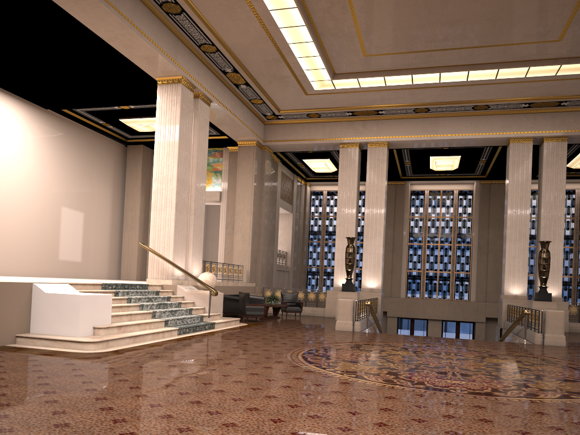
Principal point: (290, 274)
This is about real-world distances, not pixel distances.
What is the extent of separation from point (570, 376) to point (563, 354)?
296cm

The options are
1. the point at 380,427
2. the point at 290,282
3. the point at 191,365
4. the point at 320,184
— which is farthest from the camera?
the point at 320,184

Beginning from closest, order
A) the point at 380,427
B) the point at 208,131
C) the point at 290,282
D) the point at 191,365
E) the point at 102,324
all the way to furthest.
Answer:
1. the point at 380,427
2. the point at 191,365
3. the point at 102,324
4. the point at 208,131
5. the point at 290,282

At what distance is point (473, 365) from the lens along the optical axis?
788 centimetres

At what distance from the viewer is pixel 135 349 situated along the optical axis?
25.7 feet

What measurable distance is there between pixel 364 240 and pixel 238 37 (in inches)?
323

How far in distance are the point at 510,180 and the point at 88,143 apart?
14772mm

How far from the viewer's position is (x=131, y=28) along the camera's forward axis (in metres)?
10.5

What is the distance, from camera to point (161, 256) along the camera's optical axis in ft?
40.0

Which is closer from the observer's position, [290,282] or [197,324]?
[197,324]

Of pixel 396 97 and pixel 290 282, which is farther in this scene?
pixel 290 282

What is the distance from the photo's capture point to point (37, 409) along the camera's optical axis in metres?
4.14

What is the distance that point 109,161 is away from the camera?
19146 mm

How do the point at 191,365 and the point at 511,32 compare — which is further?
the point at 511,32

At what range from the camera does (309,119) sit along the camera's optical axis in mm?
18416

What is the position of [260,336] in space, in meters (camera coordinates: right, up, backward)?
(-0.63, -1.30, -10.57)

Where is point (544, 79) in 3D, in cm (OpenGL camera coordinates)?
(725, 559, -1425)

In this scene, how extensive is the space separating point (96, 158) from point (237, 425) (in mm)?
16871

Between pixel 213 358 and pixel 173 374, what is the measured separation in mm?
1375

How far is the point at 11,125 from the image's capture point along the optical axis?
1467 centimetres

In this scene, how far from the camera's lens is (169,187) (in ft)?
42.4

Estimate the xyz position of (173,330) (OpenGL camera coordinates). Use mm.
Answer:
(-2299, -1095, -9808)

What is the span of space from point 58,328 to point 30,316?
563 millimetres
